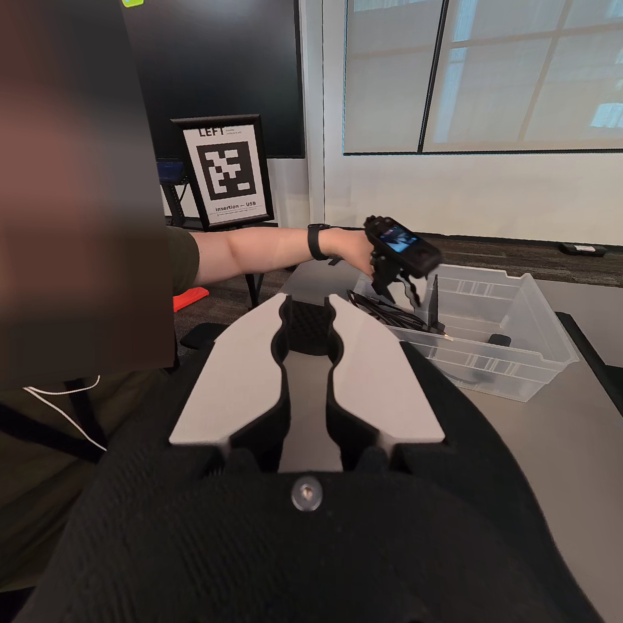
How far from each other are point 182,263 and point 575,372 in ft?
2.101

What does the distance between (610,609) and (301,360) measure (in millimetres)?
389

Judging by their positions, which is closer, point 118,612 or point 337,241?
point 118,612

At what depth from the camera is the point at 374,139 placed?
7.978ft

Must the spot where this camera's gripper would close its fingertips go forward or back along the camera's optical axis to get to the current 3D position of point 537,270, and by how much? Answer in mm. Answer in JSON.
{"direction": "forward", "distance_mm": 1947}

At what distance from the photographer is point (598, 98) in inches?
74.87

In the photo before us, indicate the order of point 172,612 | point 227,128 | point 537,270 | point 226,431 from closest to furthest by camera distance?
point 172,612 → point 226,431 → point 227,128 → point 537,270

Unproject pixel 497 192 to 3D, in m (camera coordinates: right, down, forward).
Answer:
(1.658, -1.063, 2.329)

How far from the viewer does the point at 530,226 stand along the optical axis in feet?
7.871

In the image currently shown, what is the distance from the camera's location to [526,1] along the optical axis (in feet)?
5.791

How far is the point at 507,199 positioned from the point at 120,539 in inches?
121.56

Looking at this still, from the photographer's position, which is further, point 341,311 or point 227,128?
point 227,128

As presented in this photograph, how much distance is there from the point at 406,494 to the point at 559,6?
3.121m

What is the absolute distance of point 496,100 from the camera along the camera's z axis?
2063 mm

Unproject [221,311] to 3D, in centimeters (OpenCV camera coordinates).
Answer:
(-63.1, -0.1, 182.6)

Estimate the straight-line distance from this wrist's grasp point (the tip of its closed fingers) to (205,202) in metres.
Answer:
0.846

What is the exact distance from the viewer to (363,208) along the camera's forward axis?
277.2cm

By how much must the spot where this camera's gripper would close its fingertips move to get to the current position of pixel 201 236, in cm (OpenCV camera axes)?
(-19.8, -12.9, 32.8)

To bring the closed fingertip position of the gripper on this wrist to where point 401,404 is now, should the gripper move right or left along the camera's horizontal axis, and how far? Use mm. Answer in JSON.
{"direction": "right", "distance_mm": 26}

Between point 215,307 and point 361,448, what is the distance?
1.920 m

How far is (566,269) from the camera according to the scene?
2086 mm

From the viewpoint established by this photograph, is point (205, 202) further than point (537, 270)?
No

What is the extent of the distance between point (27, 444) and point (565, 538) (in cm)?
55.4

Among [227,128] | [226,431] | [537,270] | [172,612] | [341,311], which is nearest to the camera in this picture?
[172,612]

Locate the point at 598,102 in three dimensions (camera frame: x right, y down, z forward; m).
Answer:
(2.098, -1.529, 1.909)

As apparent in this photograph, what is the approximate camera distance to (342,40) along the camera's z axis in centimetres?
208.5

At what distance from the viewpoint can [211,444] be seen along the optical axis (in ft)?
0.206
